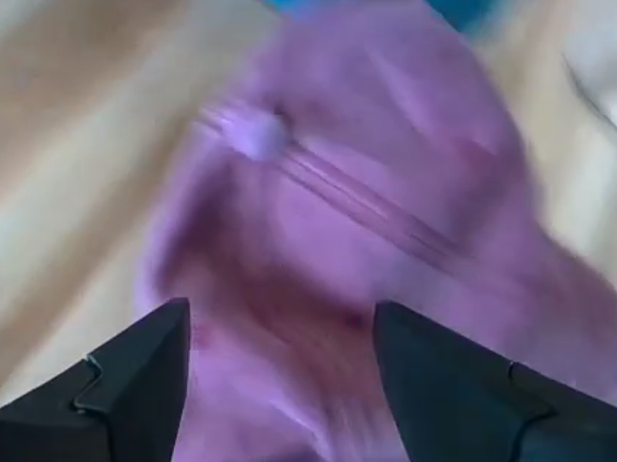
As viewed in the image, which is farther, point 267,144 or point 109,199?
point 109,199

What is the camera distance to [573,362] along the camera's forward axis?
7.92 inches

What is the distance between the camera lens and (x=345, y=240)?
163 mm

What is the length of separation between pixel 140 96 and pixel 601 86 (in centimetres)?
31.2

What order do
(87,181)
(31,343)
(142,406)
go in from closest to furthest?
1. (142,406)
2. (31,343)
3. (87,181)

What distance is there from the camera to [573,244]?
11.88 inches

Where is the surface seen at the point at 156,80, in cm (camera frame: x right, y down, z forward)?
(-6.5, -6.4, 19.8)

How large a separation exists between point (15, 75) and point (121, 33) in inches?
1.86

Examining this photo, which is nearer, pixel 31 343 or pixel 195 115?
pixel 31 343

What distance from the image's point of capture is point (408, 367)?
3.58 inches

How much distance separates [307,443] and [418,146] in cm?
10.5

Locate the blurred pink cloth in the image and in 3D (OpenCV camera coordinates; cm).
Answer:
[365, 239], at (1.9, 0.3, 16.4)

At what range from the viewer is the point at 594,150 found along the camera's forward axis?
0.331 m

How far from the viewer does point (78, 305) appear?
6.52 inches

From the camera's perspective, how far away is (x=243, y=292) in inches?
6.20

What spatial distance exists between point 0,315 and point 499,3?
0.872 ft

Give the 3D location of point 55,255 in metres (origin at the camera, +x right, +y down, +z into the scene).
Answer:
(-0.093, 0.009, 0.165)

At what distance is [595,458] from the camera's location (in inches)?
2.09
